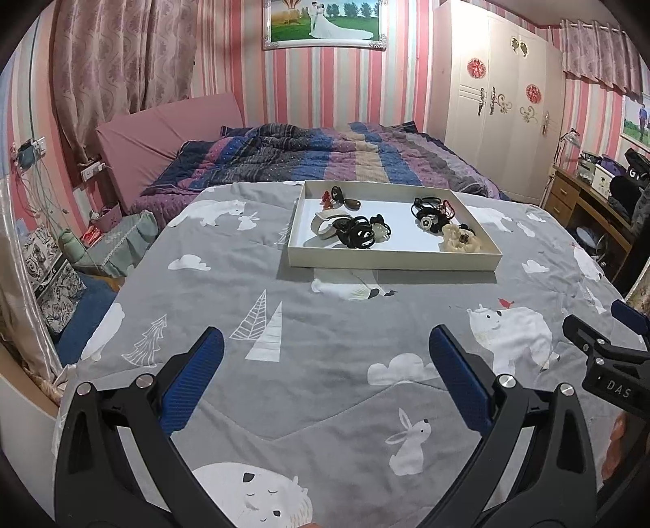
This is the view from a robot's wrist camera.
Give me the depth of the point at (352, 349). Answer in cm. Tell me briefly.
=> That's 24.7 centimeters.
How much distance separates the camera from the point at (501, 325) in cm? Tell me briefly.
=> I'd estimate 25.9 centimeters.
how far away is the point at (457, 89) from the camera in this shot
Answer in cm. Tell me briefly.
=> The point at (457, 89) sits about 169.5 centimeters away.
Estimate the camera's range to the point at (394, 456). Answer in cm. Tell me briefly.
=> Its depth is about 15.8 centimeters.
How far away does the point at (220, 370) sit from the point where this was shot in cm? Tell me briefly.
=> About 22.1 centimeters.
Depth of the point at (323, 50) from the viewer in cm? Tell me briefly.
=> Its depth is about 202.9 centimeters.
Under 60 centimeters from the camera, the point at (410, 157)?
=> No.
